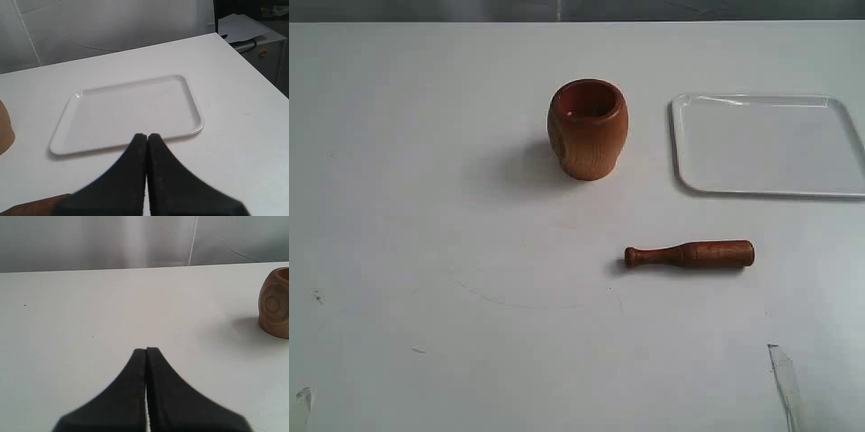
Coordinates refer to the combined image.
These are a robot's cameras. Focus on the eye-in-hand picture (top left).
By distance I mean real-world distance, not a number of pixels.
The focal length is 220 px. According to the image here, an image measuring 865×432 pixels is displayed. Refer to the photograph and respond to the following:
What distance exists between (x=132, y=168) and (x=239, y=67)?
50.6 centimetres

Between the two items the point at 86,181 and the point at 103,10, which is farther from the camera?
the point at 103,10

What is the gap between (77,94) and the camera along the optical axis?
524mm

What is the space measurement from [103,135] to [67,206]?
35.2cm

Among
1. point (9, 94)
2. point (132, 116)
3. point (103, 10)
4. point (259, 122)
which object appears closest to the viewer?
point (259, 122)

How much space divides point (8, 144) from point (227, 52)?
0.542 meters

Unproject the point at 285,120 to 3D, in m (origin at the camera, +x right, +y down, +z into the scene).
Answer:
(0.228, 0.034, 0.360)

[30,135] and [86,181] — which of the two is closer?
[86,181]

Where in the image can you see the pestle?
[32,207]

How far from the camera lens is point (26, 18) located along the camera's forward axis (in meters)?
0.731

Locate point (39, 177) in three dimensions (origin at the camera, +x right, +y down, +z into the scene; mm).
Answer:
(-159, 120, 344)

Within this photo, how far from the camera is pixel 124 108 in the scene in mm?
454

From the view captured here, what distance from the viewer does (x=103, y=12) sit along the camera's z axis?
0.746 m

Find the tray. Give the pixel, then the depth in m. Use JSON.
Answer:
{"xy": [131, 112], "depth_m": 0.441}

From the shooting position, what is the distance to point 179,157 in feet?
1.089

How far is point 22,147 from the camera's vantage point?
409 millimetres

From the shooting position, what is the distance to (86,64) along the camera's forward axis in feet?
2.219

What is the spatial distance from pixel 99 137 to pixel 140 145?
12.12 inches

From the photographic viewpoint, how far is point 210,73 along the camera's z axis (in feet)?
1.694
